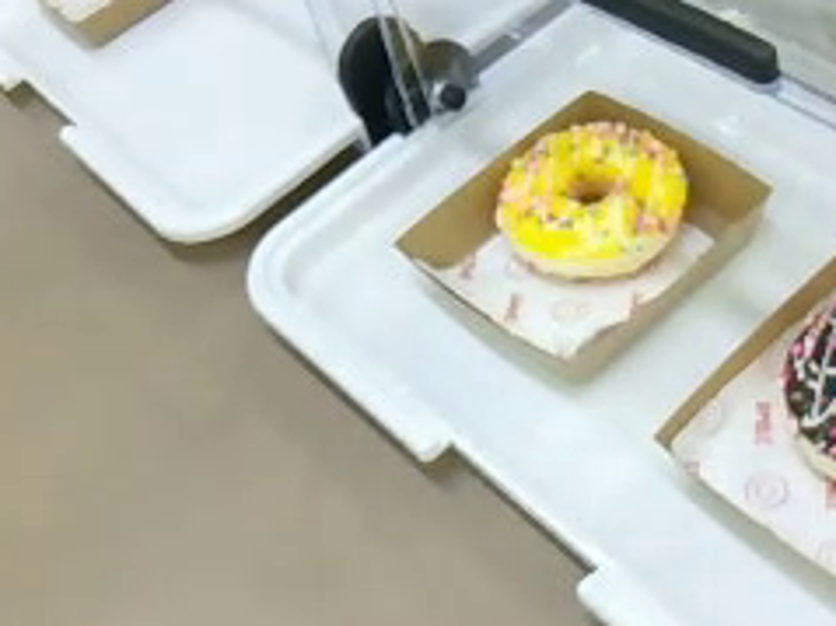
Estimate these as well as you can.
For the yellow donut, the width is 92 mm.
